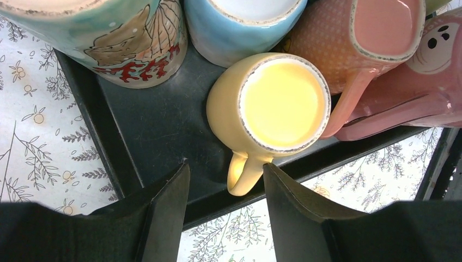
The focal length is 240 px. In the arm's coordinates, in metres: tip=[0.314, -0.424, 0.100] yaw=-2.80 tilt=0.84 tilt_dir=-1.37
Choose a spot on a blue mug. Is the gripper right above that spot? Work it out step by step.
Blue mug: pixel (238, 27)
Going straight down, the gripper lands at: (217, 148)
Error right in the image ≈ 0.005 m
Error up in the image ≈ 0.083 m
Image right, in the arm's axes = (cos(yaw), sin(yaw)) = (cos(-2.80), sin(-2.80)) = (-0.942, -0.335)
Image up, in the arm's axes = (-sin(yaw), cos(yaw)) = (0.335, -0.942)
Move = error right × image right + error up × image up = 0.005 × (-0.942, -0.335) + 0.083 × (0.335, -0.942) = (0.023, -0.080) m
New position = tip + move = (0.314, -0.424) + (0.023, -0.080) = (0.337, -0.504) m
Distance to move = √(0.023² + (-0.080)²) = 0.083 m
Lined up (within 0.02 m)? 0.083 ≥ 0.02, so no
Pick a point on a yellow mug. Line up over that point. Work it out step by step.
Yellow mug: pixel (268, 100)
Going straight down, the gripper lands at: (217, 148)
Error right in the image ≈ 0.020 m
Error up in the image ≈ 0.038 m
Image right, in the arm's axes = (cos(yaw), sin(yaw)) = (cos(-2.80), sin(-2.80)) = (-0.942, -0.335)
Image up, in the arm's axes = (-sin(yaw), cos(yaw)) = (0.335, -0.942)
Move = error right × image right + error up × image up = 0.020 × (-0.942, -0.335) + 0.038 × (0.335, -0.942) = (-0.006, -0.042) m
New position = tip + move = (0.314, -0.424) + (-0.006, -0.042) = (0.308, -0.466) m
Distance to move = √((-0.006)² + (-0.042)²) = 0.042 m
Lined up before moving (within 0.02 m)? 0.042 ≥ 0.02, so no
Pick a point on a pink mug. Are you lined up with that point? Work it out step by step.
Pink mug: pixel (413, 96)
Going straight down, the gripper lands at: (217, 148)
Error right in the image ≈ 0.131 m
Error up in the image ≈ 0.044 m
Image right, in the arm's axes = (cos(yaw), sin(yaw)) = (cos(-2.80), sin(-2.80)) = (-0.942, -0.335)
Image up, in the arm's axes = (-sin(yaw), cos(yaw)) = (0.335, -0.942)
Move = error right × image right + error up × image up = 0.131 × (-0.942, -0.335) + 0.044 × (0.335, -0.942) = (-0.109, -0.085) m
New position = tip + move = (0.314, -0.424) + (-0.109, -0.085) = (0.205, -0.509) m
Distance to move = √((-0.109)² + (-0.085)²) = 0.138 m
Lined up (within 0.02 m)? 0.138 ≥ 0.02, so no
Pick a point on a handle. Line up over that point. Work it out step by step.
Handle: pixel (361, 76)
Going straight down, the gripper lands at: (217, 148)
Error right in the image ≈ 0.085 m
Error up in the image ≈ 0.055 m
Image right, in the arm's axes = (cos(yaw), sin(yaw)) = (cos(-2.80), sin(-2.80)) = (-0.942, -0.335)
Image up, in the arm's axes = (-sin(yaw), cos(yaw)) = (0.335, -0.942)
Move = error right × image right + error up × image up = 0.085 × (-0.942, -0.335) + 0.055 × (0.335, -0.942) = (-0.062, -0.080) m
New position = tip + move = (0.314, -0.424) + (-0.062, -0.080) = (0.252, -0.504) m
Distance to move = √((-0.062)² + (-0.080)²) = 0.101 m
Lined up before moving (within 0.02 m)? 0.101 ≥ 0.02, so no
